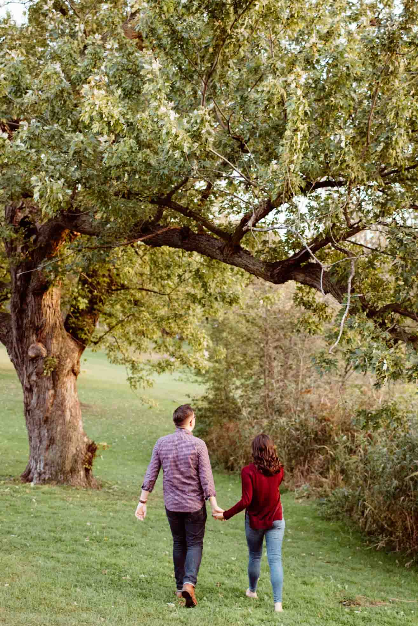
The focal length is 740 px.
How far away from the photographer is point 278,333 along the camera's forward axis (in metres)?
25.4

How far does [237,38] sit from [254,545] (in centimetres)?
640

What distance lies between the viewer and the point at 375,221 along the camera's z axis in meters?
9.79

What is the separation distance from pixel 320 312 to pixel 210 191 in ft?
10.2

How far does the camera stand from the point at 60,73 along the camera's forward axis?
10.6 m

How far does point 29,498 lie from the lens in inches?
621

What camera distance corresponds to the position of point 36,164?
10691mm

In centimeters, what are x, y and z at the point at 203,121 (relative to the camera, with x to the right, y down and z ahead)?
(-7, -229, 894)

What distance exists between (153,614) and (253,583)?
1655 millimetres

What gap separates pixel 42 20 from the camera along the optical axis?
15.6 metres

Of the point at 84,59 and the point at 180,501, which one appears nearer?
the point at 180,501

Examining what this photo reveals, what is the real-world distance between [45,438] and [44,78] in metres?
9.29

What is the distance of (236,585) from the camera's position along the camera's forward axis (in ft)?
33.7

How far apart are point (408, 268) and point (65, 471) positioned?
11.0m

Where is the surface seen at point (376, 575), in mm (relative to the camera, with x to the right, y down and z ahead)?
(2835, 4448, 12365)

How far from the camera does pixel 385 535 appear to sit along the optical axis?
1427cm

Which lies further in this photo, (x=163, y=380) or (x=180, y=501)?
(x=163, y=380)

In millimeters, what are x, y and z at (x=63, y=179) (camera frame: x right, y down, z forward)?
(-1933, -1783, 10014)

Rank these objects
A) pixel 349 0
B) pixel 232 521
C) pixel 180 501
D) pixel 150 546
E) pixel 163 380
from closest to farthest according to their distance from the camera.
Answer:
1. pixel 180 501
2. pixel 349 0
3. pixel 150 546
4. pixel 232 521
5. pixel 163 380

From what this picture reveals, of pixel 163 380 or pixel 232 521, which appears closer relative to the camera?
pixel 232 521

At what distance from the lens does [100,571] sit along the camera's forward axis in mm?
10516

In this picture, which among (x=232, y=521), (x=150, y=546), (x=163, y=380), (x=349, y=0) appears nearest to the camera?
(x=349, y=0)

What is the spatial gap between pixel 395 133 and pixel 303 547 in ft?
28.1
